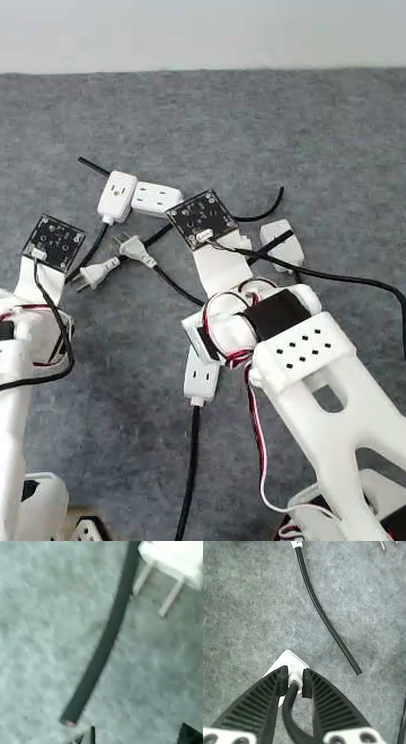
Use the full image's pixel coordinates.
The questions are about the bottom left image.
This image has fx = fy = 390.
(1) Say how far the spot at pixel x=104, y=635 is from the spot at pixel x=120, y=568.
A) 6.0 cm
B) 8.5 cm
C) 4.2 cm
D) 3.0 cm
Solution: D) 3.0 cm
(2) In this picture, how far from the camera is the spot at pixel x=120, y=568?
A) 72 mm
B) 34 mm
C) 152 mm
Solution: C) 152 mm
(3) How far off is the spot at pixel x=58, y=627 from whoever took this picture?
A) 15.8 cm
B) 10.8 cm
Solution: A) 15.8 cm
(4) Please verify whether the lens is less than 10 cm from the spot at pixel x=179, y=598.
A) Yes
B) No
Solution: B) No
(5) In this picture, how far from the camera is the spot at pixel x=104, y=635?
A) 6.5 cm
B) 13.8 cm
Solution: B) 13.8 cm
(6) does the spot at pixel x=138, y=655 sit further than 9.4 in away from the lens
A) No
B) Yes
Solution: A) No
